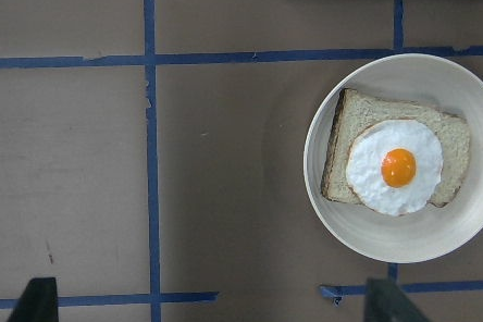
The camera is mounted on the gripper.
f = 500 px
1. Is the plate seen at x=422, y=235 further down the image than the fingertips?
No.
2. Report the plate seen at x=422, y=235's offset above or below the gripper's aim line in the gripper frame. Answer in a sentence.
The up/down offset of the plate seen at x=422, y=235 from the tool axis, in the tool frame, is 10.3 cm down.
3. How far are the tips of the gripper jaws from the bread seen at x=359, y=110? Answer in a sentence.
Right now, the bread seen at x=359, y=110 is 35.7 cm from the gripper tips.
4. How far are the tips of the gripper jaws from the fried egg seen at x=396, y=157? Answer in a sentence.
Right now, the fried egg seen at x=396, y=157 is 36.4 cm from the gripper tips.
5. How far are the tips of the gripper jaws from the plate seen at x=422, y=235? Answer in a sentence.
Right now, the plate seen at x=422, y=235 is 41.4 cm from the gripper tips.
